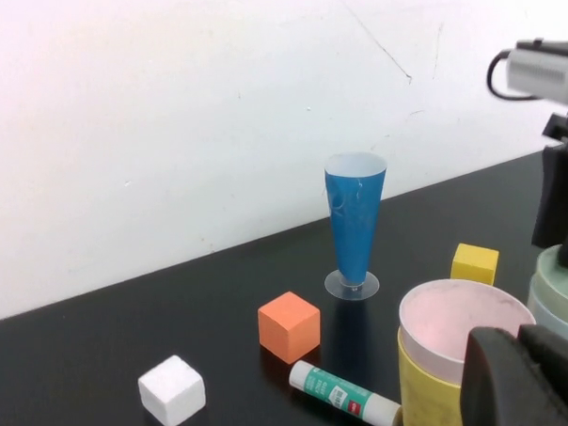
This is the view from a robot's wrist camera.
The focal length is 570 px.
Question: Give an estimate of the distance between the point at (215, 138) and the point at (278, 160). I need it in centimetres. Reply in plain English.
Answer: The distance is about 8.4 centimeters.

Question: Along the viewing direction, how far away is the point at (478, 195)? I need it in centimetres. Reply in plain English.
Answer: Roughly 75.0 centimeters.

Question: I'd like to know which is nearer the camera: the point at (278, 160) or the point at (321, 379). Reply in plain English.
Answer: The point at (321, 379), I think.

